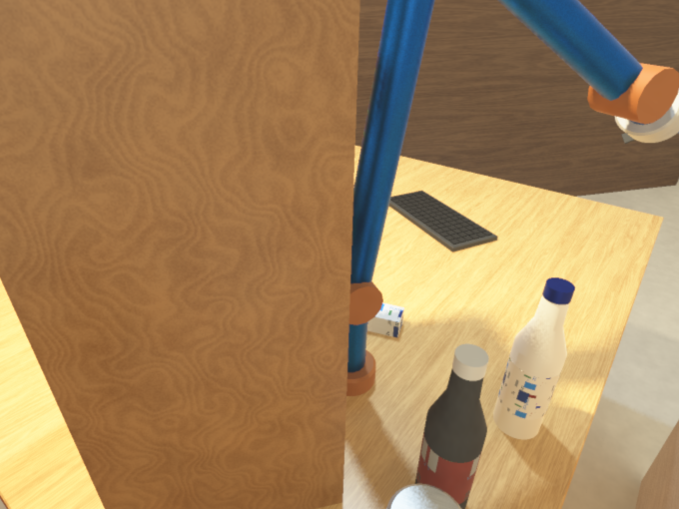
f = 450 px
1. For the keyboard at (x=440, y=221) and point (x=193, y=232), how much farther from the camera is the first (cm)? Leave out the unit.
81.3
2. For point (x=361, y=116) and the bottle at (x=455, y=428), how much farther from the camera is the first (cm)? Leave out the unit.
236.3
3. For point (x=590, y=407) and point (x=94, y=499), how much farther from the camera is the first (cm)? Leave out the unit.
13.9
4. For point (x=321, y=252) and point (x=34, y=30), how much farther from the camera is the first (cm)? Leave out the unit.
11.7
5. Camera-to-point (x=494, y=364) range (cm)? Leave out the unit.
72.7
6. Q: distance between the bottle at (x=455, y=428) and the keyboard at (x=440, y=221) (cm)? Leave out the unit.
74.1
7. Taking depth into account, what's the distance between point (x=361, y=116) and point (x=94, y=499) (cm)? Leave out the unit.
259.2
